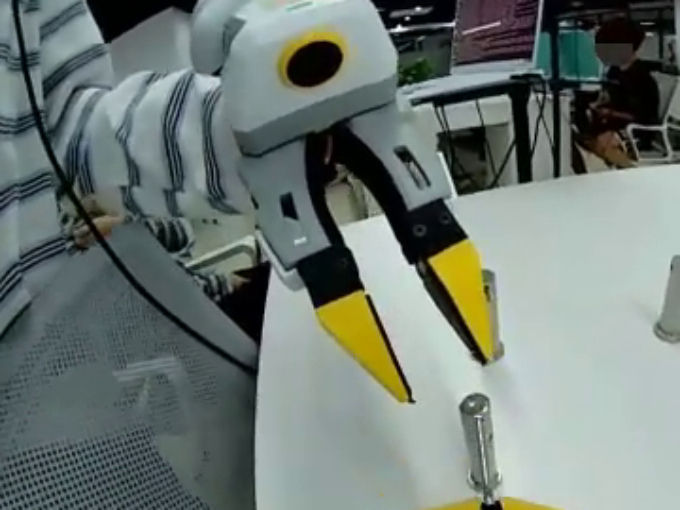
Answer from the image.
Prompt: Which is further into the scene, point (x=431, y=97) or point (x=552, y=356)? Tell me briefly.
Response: Of the pair point (x=431, y=97) and point (x=552, y=356), the one farther out is point (x=431, y=97).

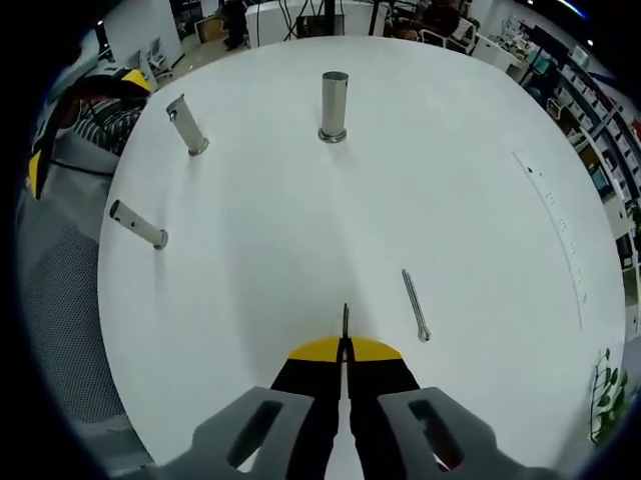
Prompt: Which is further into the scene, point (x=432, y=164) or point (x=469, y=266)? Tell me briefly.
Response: Of the pair point (x=432, y=164) and point (x=469, y=266), the one farther out is point (x=432, y=164).

